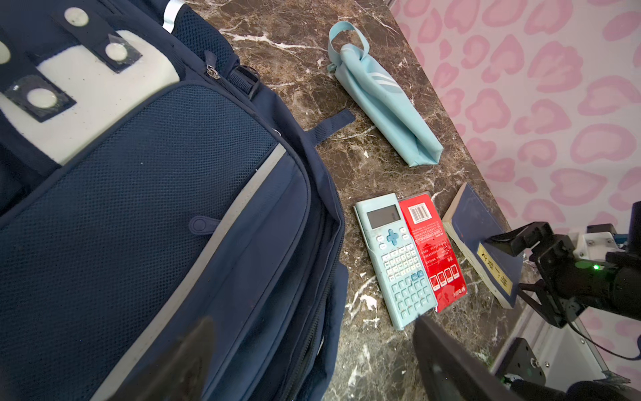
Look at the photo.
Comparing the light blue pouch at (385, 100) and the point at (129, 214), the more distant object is the light blue pouch at (385, 100).
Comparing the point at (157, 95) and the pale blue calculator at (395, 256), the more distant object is the pale blue calculator at (395, 256).
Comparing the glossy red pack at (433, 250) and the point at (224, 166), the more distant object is the glossy red pack at (433, 250).
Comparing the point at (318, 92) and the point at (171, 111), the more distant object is the point at (318, 92).
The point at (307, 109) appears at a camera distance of 0.350 metres.
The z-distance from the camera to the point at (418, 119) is 0.356 metres.
